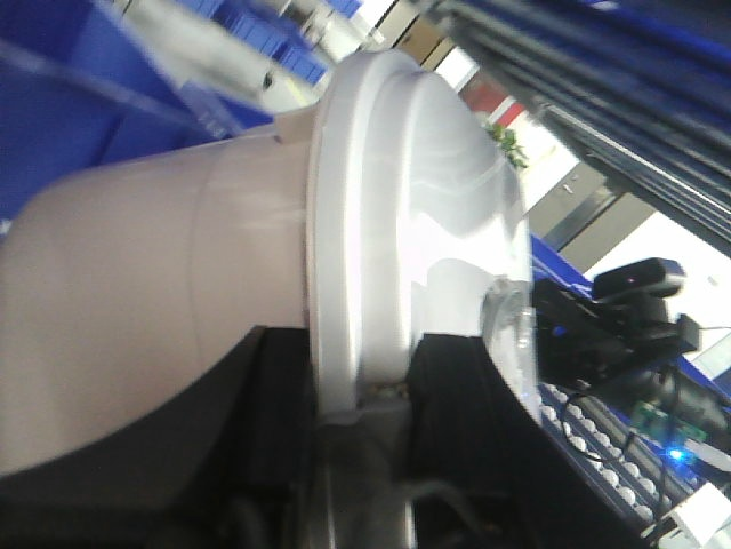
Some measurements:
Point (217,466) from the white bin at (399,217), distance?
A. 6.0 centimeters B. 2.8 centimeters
A.
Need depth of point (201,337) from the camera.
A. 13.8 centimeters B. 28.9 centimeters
A.
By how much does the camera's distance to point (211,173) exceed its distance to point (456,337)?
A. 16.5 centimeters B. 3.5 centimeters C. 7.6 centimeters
B.
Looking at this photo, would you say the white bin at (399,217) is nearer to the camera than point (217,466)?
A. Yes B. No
B.
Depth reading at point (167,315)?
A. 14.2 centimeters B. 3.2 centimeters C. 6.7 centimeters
A.
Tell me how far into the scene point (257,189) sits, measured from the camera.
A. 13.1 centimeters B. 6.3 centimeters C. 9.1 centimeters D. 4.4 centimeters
A.
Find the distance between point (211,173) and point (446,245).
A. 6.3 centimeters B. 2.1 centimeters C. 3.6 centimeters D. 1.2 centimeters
A.
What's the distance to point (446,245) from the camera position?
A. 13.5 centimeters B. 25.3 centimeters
A.
